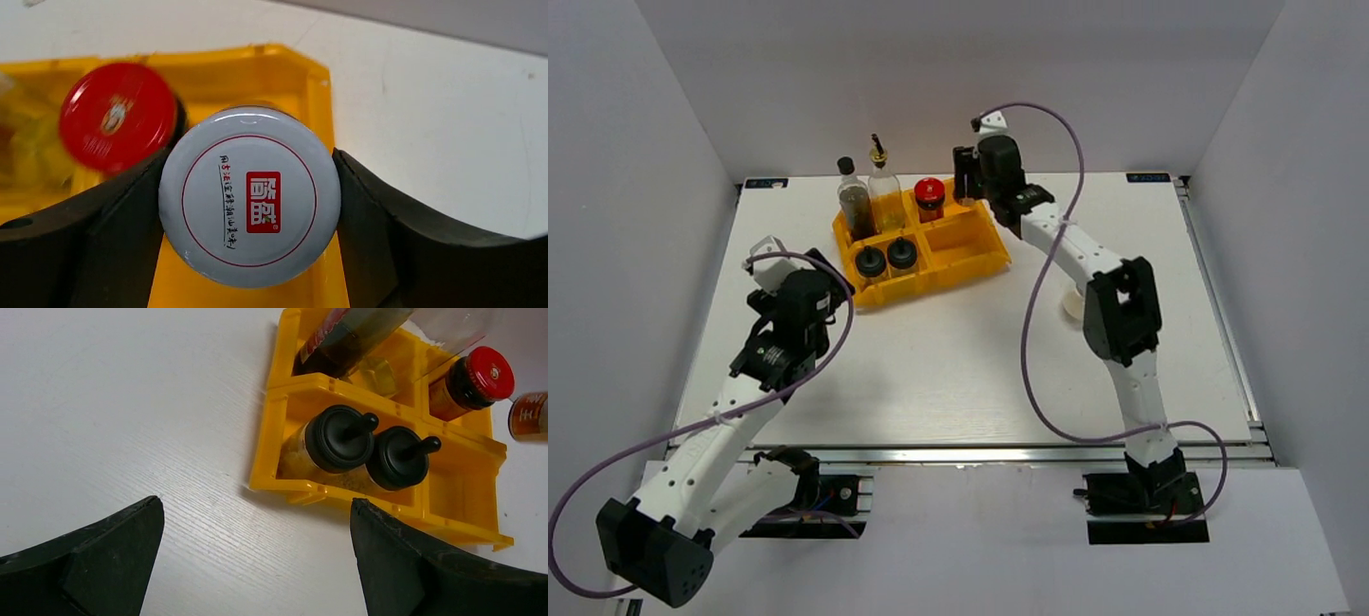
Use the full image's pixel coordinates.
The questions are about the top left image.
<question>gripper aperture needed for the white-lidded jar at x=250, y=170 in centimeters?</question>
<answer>5.8</answer>
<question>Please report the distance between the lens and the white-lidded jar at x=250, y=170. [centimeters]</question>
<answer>11.7</answer>
